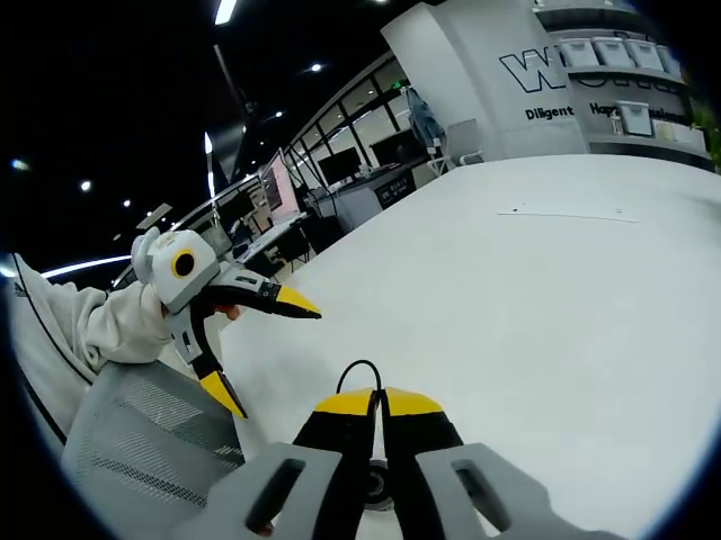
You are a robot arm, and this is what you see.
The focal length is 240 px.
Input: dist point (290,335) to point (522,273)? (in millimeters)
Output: 356 millimeters or so.
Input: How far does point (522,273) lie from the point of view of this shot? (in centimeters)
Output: Around 25.5 centimeters.
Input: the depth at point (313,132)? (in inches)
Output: It's 172.4 inches away.
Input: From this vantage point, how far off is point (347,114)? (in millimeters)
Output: 3634 millimeters or so.
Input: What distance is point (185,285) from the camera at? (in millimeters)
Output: 177 millimeters or so.
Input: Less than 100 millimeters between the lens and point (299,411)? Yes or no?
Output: no
